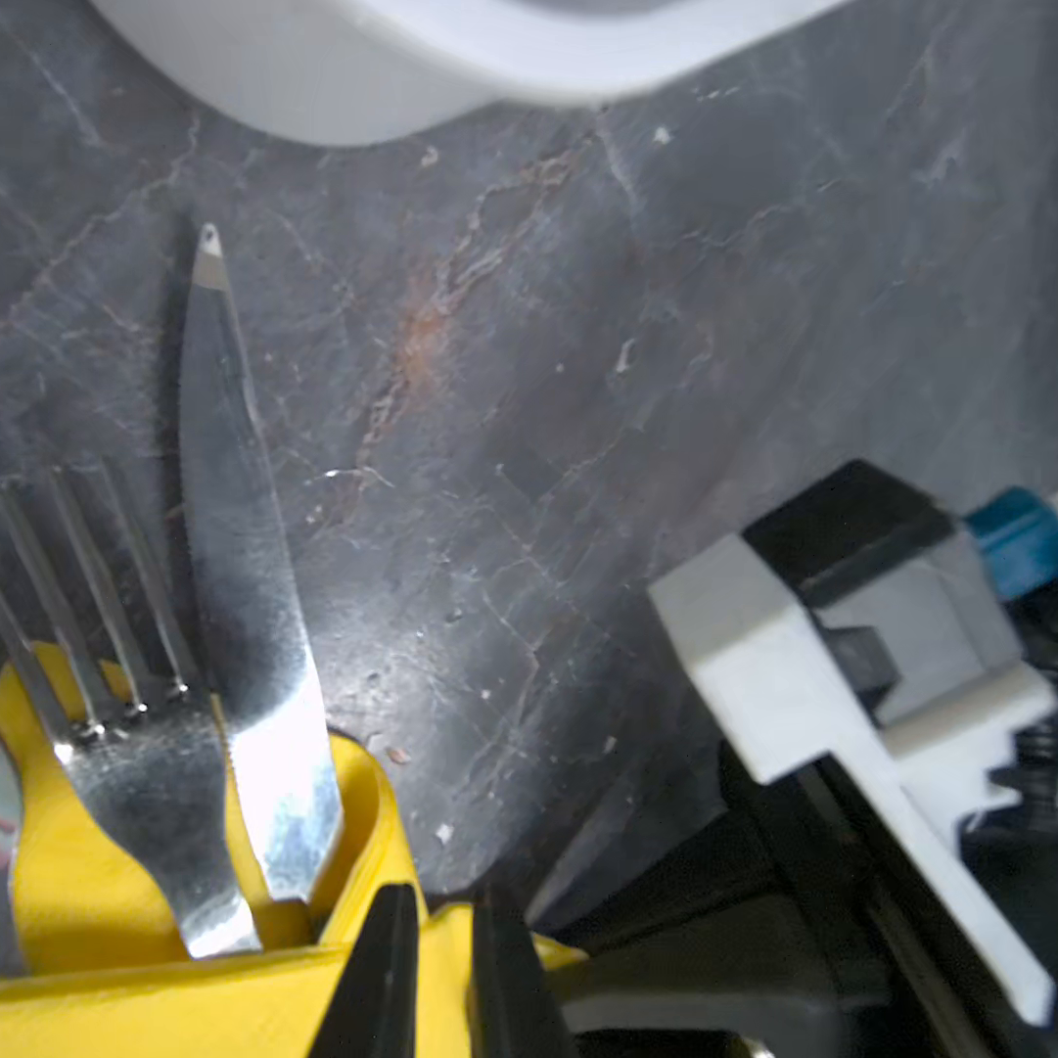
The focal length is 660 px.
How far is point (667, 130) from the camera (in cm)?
15.2
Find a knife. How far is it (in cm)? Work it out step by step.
Position in the image: (263, 677)
Edges: (184, 326), (311, 893)
Span in pixels = sqrt((311 - 184)^2 + (893 - 326)^2) = 581 px
True span ≈ 10.4 cm
Depth = focal length * true span / span in pixels = 660 * 10.4 / 581 = 11.8 cm
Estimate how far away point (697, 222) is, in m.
0.162
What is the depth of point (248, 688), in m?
0.123
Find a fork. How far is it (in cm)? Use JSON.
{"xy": [146, 755], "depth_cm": 11.6}
